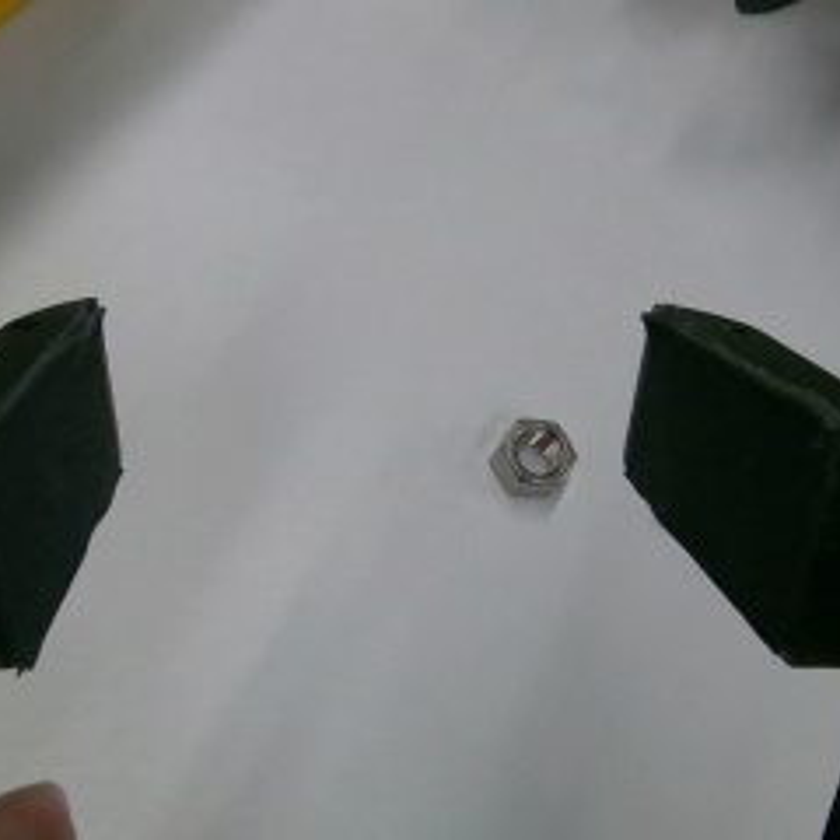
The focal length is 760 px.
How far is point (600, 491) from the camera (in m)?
0.231
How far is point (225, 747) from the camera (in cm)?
19.3
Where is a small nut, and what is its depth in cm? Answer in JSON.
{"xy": [533, 463], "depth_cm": 23.0}
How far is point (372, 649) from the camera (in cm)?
20.6
